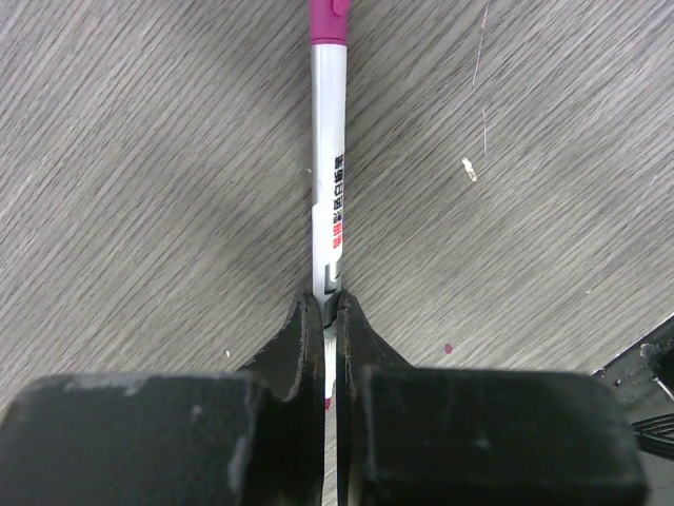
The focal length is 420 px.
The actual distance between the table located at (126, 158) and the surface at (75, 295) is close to 0.055 meters.
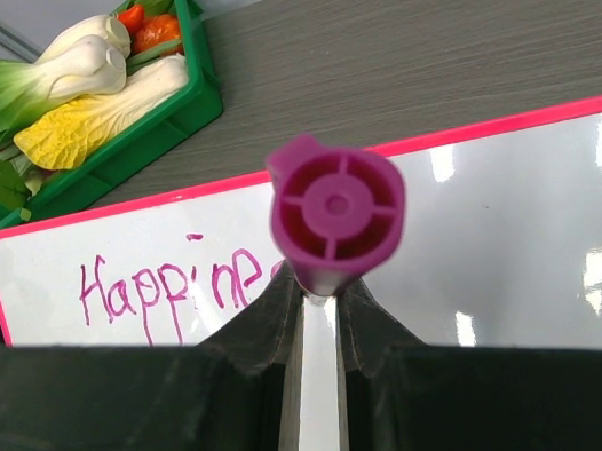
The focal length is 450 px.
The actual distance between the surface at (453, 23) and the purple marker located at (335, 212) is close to 0.416 meters.
